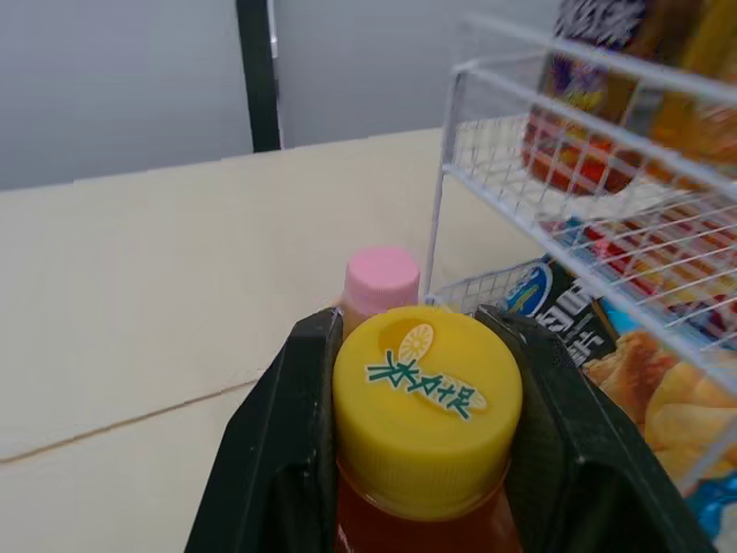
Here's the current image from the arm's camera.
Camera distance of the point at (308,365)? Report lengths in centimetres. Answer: 7.2 cm
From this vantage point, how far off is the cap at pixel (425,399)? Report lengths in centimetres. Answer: 7.0 cm
